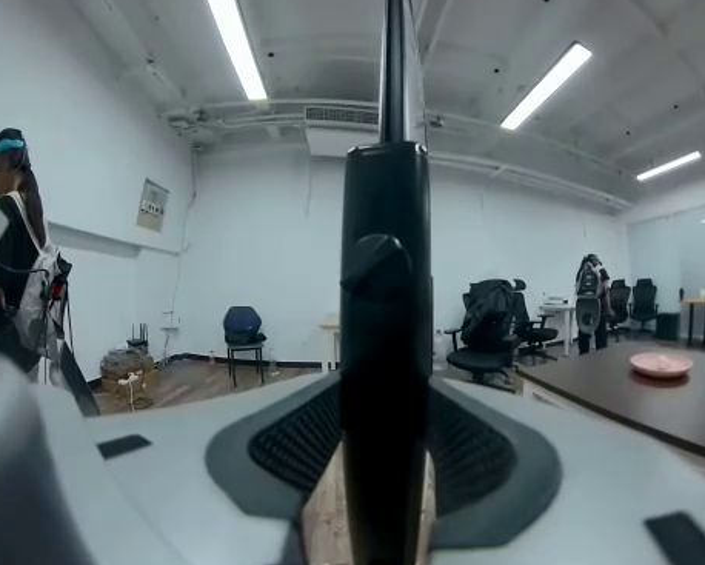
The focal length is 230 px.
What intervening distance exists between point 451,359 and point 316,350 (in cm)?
177.9

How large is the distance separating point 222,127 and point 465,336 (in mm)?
3806

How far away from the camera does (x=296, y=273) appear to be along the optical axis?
3081 mm

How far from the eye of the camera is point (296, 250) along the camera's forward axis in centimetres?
308.1

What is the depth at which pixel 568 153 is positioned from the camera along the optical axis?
2734 millimetres

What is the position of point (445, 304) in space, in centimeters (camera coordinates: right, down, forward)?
(128.3, 31.5, 305.4)

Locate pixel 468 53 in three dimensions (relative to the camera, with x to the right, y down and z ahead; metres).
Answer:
(1.188, -2.519, 1.642)

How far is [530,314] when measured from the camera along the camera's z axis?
305.4 centimetres

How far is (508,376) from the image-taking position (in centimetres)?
236.5

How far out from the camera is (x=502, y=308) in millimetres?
1896

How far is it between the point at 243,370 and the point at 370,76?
3.950 m

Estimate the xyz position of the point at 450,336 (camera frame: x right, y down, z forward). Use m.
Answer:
(1.310, 0.755, 2.955)

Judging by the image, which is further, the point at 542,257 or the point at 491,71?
the point at 542,257

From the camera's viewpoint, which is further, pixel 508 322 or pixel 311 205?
pixel 311 205

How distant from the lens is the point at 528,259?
10.047 ft

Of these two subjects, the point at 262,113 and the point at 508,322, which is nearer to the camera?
the point at 508,322

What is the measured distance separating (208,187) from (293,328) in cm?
239.1

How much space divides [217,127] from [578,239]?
20.206 feet

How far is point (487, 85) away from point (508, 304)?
9.035ft

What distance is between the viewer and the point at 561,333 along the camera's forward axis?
2.909 m

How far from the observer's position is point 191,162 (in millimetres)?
2943
